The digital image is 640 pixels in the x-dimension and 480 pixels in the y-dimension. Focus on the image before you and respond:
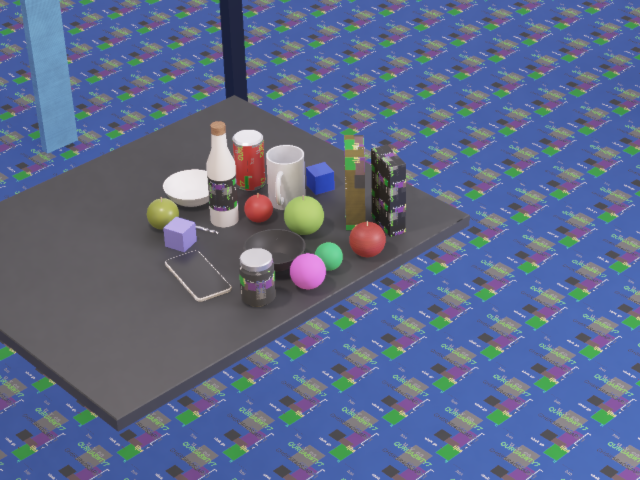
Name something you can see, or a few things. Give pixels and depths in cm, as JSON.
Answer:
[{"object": "mug", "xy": [285, 175], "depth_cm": 314.6}]

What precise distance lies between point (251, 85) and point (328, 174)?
224.8cm

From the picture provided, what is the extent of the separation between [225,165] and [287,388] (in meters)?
1.080

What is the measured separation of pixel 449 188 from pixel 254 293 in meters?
2.015

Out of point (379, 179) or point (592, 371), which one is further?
point (592, 371)

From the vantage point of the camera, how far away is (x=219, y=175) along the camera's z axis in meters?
3.074

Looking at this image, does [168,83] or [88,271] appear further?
[168,83]

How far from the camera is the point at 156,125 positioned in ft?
17.044

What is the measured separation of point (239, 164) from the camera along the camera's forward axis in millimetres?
3226

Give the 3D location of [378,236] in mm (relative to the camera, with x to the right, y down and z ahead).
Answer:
(118, -7, 3004)

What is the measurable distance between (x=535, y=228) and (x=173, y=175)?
167.4cm

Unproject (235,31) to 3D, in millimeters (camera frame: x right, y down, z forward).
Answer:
(-252, -622, 4445)

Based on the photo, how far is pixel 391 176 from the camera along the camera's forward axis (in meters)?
3.018

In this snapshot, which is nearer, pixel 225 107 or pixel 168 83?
pixel 225 107

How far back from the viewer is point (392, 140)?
199.54 inches

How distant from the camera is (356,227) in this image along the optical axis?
3.020 metres

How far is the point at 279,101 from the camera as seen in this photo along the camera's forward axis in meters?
5.317

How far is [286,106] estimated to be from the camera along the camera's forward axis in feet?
17.340
